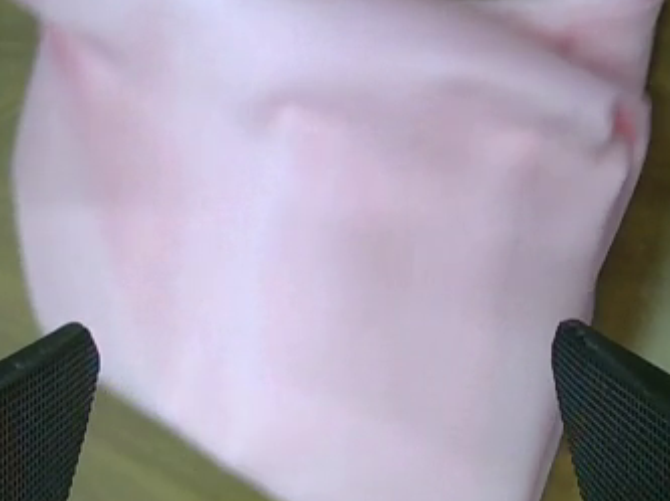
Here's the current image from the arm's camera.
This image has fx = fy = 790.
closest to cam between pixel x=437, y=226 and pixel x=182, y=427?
Going with pixel x=437, y=226.
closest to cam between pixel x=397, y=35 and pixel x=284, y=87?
Going with pixel x=397, y=35.
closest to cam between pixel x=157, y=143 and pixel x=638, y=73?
Going with pixel x=638, y=73.
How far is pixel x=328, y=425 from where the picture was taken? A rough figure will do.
28 cm or so.
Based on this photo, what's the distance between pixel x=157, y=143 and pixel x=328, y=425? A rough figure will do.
Approximately 12 cm.
